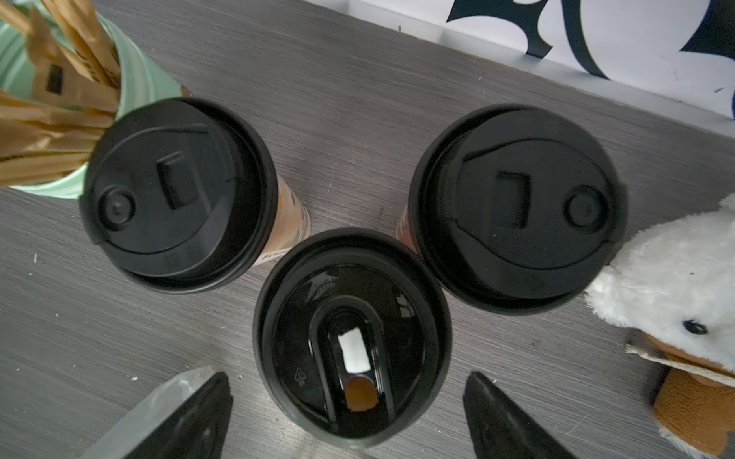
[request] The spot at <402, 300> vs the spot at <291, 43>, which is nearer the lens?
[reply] The spot at <402, 300>.
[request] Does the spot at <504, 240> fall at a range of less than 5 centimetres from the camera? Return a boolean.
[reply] False
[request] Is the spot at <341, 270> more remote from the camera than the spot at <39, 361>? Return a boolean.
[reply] False
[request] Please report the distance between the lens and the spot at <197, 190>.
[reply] 10.6 centimetres.
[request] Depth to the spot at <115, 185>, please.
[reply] 10.8 centimetres.
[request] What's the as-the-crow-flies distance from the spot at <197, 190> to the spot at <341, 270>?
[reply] 6.7 centimetres.
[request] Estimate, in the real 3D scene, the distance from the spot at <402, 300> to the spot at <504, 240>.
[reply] 4.6 centimetres.
